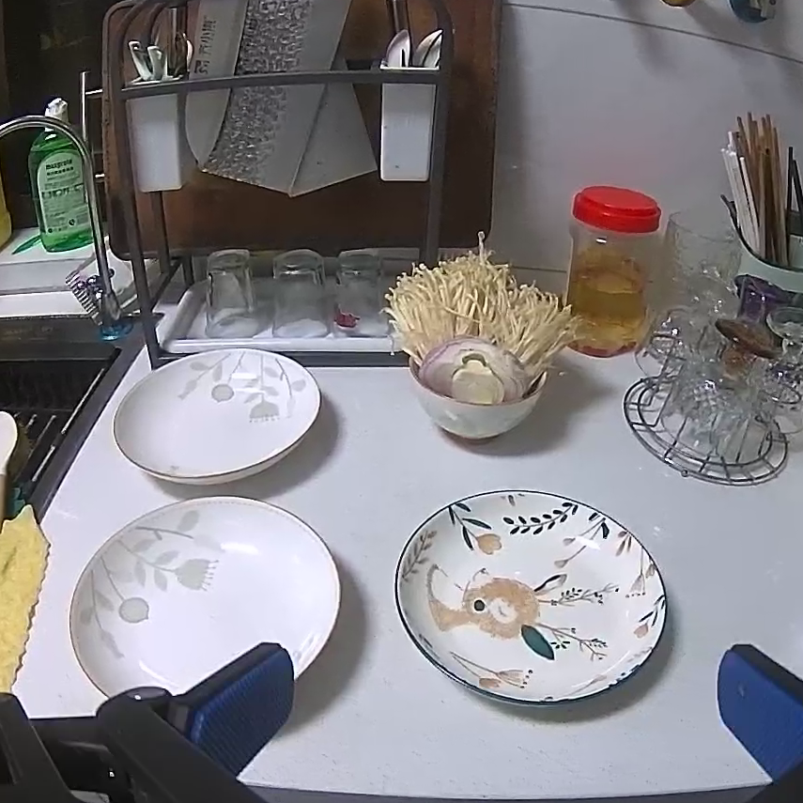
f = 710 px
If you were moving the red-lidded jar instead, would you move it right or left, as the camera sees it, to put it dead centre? Left.
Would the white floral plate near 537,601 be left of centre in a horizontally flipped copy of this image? Yes.
